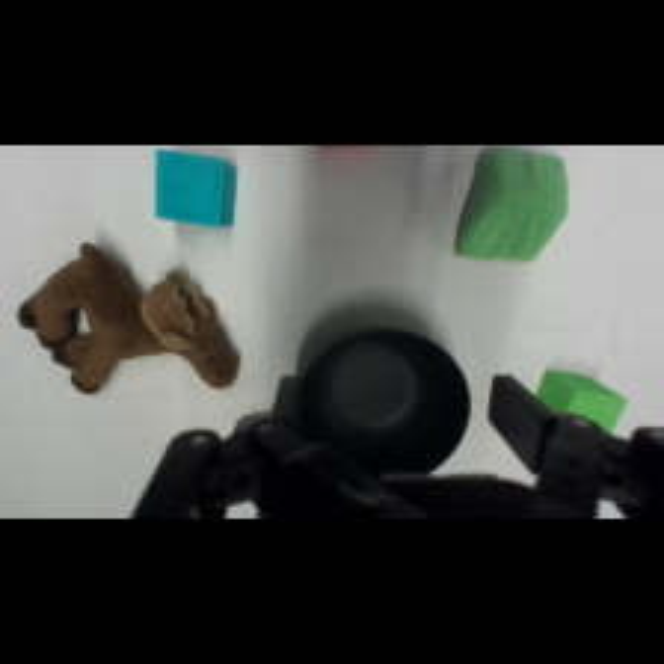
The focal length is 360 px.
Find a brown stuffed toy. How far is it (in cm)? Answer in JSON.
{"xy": [173, 315], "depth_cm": 33.6}
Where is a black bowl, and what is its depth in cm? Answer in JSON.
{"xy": [389, 401], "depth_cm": 41.4}
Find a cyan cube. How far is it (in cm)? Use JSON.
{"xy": [191, 188], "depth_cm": 30.4}
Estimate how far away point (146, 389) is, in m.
0.412
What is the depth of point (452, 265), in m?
0.376
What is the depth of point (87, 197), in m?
0.352
